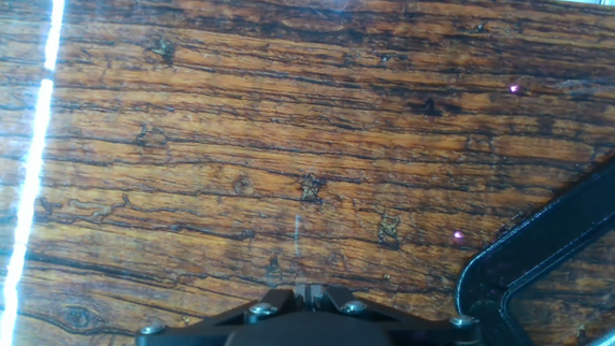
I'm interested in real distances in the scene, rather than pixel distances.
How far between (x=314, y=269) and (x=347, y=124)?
13.1 cm

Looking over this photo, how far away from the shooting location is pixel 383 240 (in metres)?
0.42

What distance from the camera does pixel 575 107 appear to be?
41.1cm

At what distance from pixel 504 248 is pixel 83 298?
0.37m

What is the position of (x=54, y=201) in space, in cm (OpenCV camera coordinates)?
(-22.2, 2.5, 43.4)

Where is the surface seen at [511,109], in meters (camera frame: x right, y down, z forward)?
(0.175, -0.055, 0.413)

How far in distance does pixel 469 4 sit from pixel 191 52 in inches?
9.52

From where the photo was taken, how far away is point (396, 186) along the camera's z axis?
0.42 m

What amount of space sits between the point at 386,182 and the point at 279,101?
117mm

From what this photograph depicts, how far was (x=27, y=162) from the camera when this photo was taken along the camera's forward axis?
0.43 m

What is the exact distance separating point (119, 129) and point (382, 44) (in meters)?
0.24

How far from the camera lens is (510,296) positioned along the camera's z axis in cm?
40.9

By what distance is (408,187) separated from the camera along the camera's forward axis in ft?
1.38

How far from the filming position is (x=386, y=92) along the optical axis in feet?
1.37

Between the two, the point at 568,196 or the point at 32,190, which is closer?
the point at 568,196

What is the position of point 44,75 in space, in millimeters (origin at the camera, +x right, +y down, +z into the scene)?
(-228, -85, 428)

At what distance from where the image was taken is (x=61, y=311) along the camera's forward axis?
439 millimetres

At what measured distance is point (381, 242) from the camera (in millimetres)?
425

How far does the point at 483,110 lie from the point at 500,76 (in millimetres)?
32
